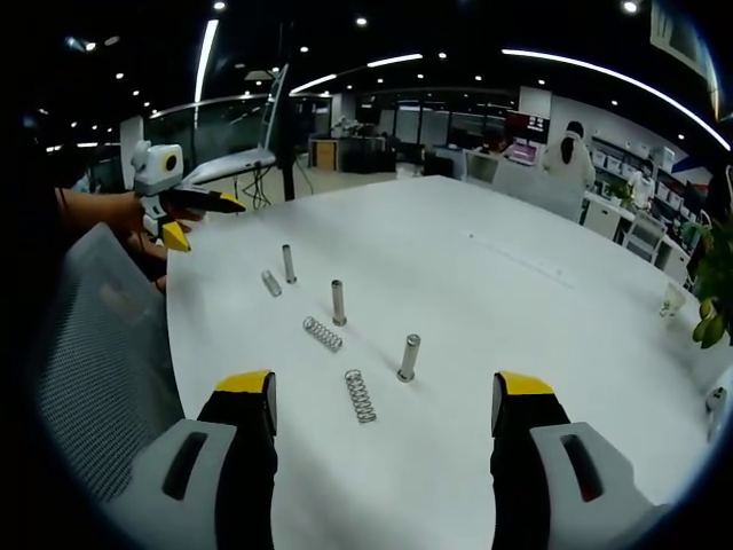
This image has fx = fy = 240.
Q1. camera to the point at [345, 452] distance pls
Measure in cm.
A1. Around 15.4 cm

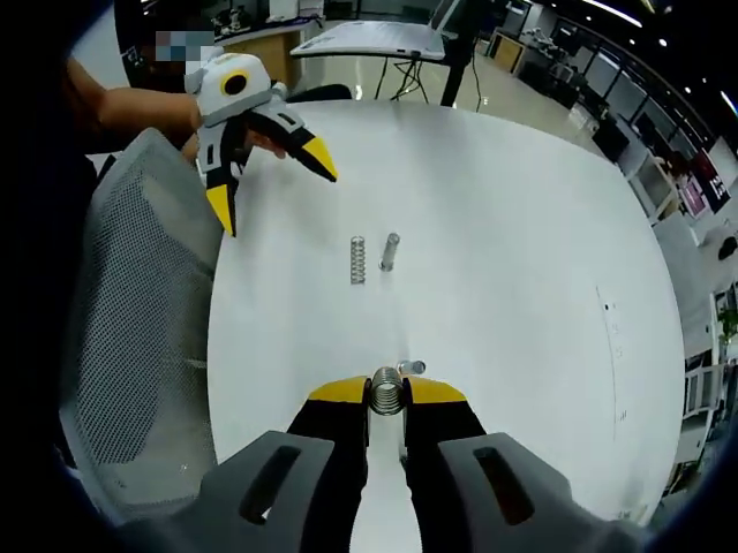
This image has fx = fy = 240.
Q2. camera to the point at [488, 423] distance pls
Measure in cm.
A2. Around 20.6 cm

